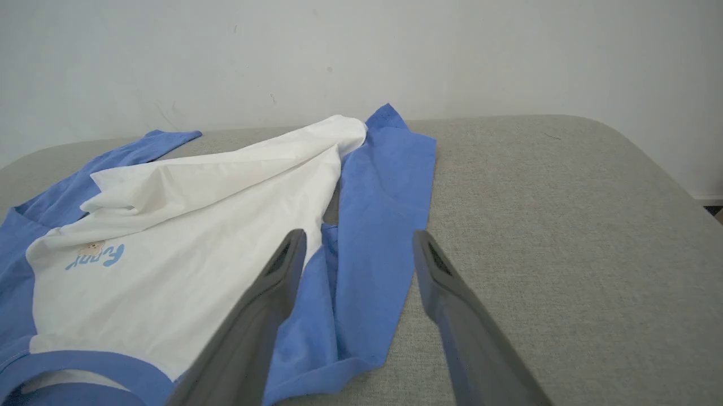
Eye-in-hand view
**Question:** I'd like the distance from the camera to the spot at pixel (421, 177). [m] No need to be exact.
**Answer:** 0.30

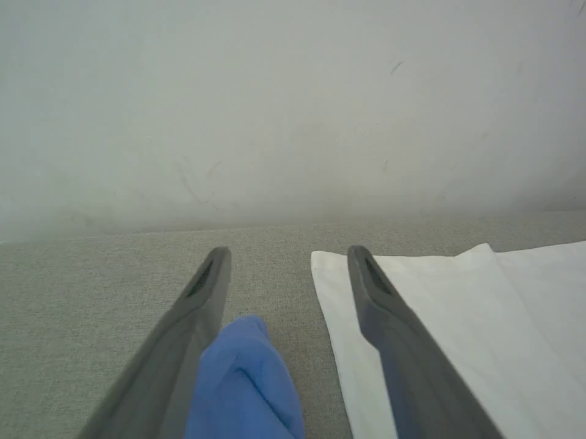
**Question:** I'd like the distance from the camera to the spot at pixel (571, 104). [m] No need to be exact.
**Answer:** 0.34

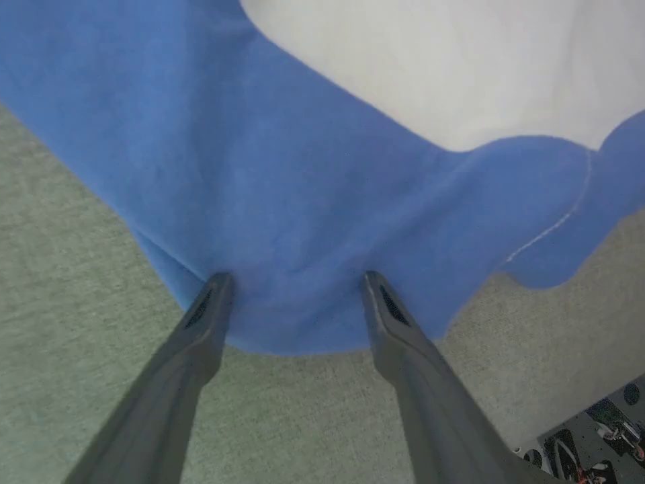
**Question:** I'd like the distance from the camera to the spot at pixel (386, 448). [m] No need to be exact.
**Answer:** 0.12

